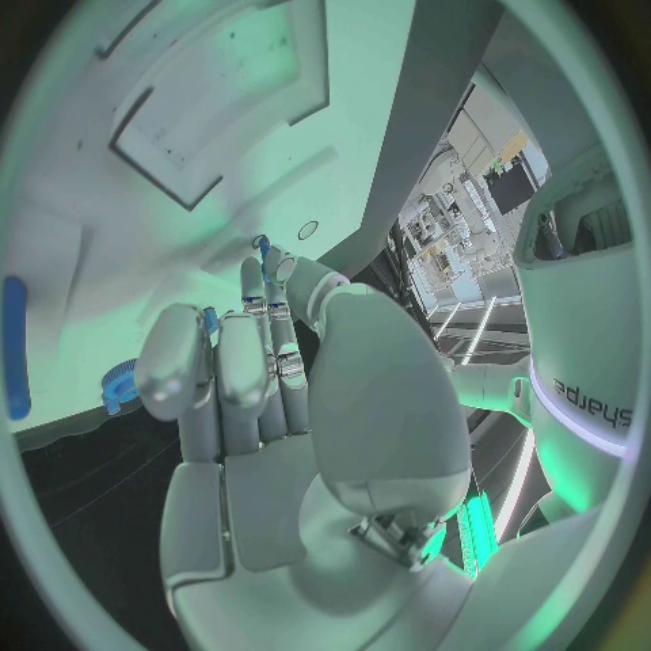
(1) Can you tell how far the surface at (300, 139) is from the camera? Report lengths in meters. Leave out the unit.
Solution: 0.080
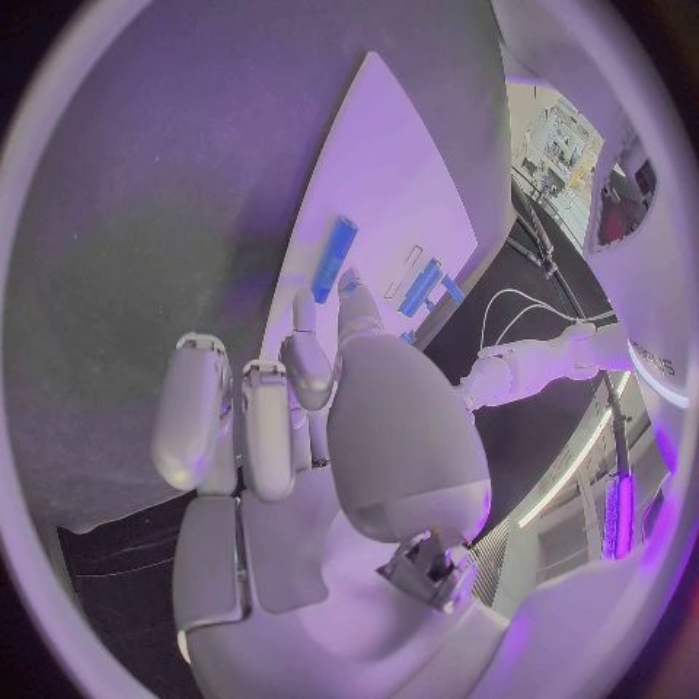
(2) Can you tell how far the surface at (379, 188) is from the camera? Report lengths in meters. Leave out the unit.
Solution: 0.115
